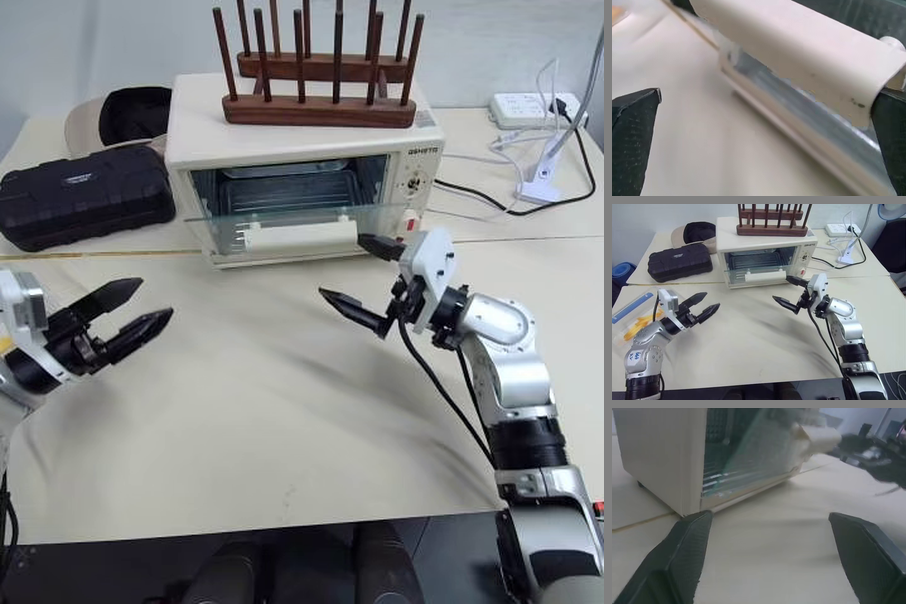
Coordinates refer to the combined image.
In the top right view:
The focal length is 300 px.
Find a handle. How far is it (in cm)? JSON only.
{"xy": [796, 44], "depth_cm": 11.1}
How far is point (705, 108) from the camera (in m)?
0.303
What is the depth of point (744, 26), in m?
0.130
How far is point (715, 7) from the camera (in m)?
0.143
